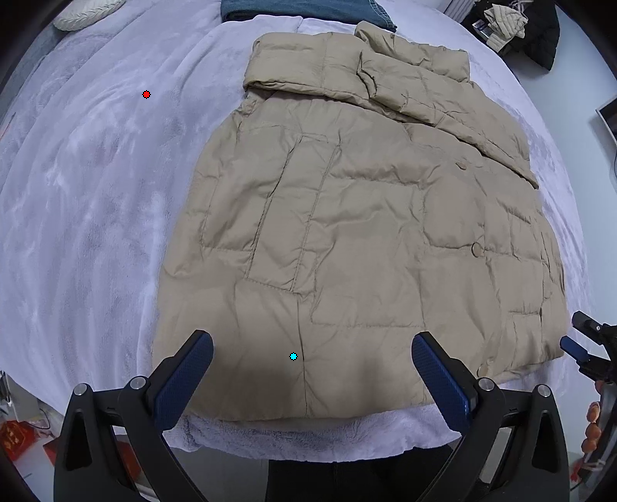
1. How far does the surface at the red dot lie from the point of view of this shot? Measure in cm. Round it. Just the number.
20
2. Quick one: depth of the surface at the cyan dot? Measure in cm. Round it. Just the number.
16
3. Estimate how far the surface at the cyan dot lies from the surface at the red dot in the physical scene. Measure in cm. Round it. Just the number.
36
